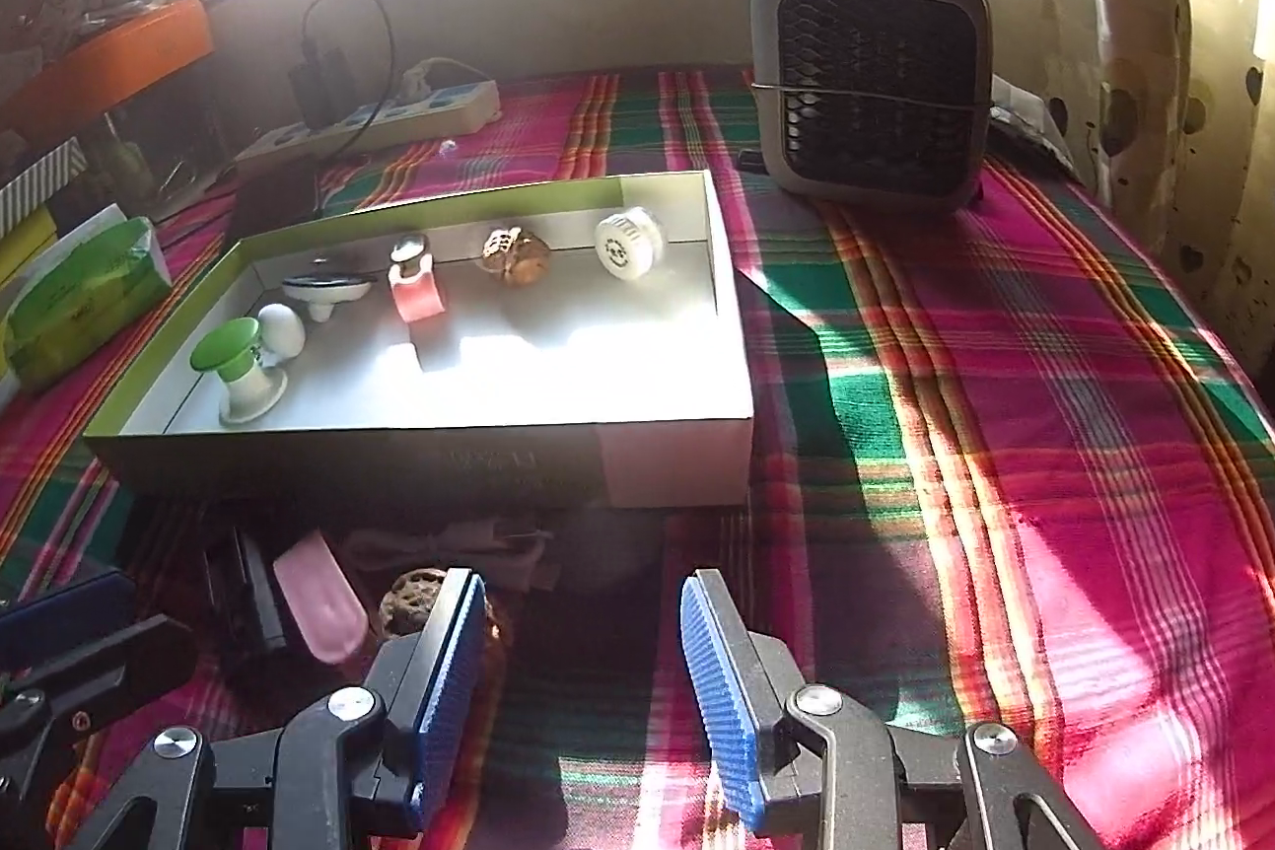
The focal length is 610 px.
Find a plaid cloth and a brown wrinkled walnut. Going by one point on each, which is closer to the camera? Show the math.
Plaid cloth: at (1027, 504), depth ≈ 14.7 cm
Brown wrinkled walnut: at (513, 254), depth ≈ 23.6 cm
Comparison: 14.7 < 23.6
Closer to the camera: plaid cloth
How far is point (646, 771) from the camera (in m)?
0.121
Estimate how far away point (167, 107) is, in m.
0.471
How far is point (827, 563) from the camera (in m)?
0.149
